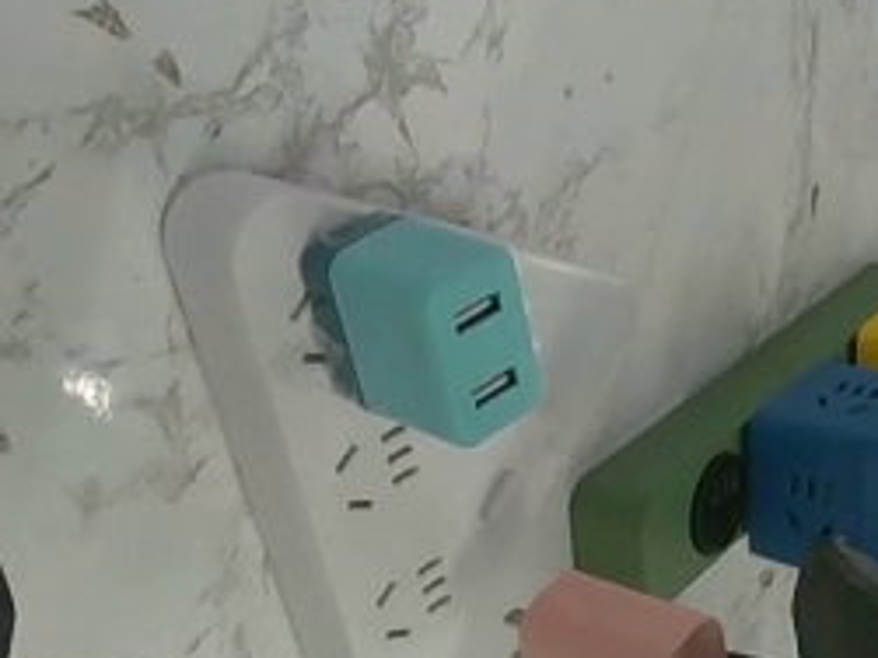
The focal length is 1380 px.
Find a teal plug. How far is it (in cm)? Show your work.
Location: (439, 337)
Opposite edges: (397, 214), (446, 443)
Apparent span = √((446 - 397)² + (443 - 214)²) = 234 px
Physical span ≈ 5.0 cm
Distance = focal length · physical span / apparent span = 1380 · 5.0 / 234 = 29.5 cm
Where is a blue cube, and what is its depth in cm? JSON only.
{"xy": [855, 463], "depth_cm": 46.1}
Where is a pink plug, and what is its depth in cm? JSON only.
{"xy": [620, 656], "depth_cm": 32.1}
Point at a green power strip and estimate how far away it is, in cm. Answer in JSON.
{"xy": [673, 488], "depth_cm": 46.1}
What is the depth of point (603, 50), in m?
0.432
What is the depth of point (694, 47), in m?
0.472
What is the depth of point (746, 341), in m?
0.542
